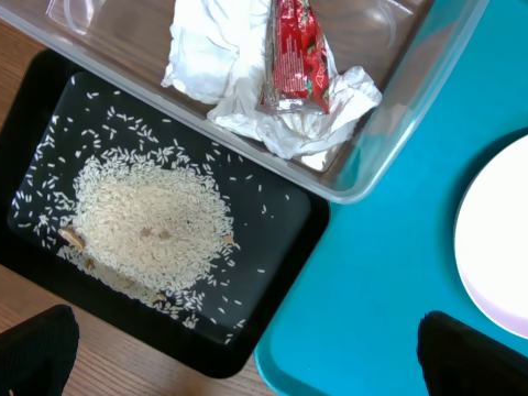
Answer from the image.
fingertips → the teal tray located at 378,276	26.3 cm.
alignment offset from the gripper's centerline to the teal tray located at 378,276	11.9 cm to the right / 13.5 cm down.
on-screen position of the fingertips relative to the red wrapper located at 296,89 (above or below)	Below.
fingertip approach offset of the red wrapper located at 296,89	20.5 cm.
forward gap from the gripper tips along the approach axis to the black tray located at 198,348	16.5 cm.
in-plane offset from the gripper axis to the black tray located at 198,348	4.7 cm to the left / 19.7 cm down.
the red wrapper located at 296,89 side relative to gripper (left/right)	Right.
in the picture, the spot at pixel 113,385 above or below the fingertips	Below.
